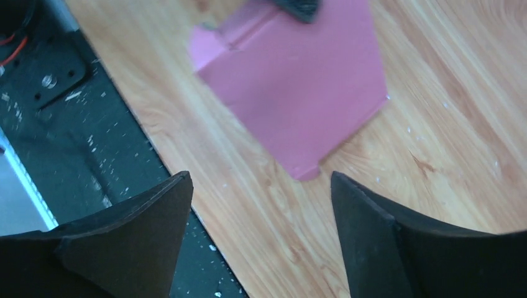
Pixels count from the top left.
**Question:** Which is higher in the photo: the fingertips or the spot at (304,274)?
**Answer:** The fingertips

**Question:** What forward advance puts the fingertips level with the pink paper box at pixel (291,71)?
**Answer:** 5.5 cm

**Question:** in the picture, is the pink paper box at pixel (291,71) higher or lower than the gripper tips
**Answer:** Higher

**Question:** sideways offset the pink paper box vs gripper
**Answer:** Right: 2.4 cm

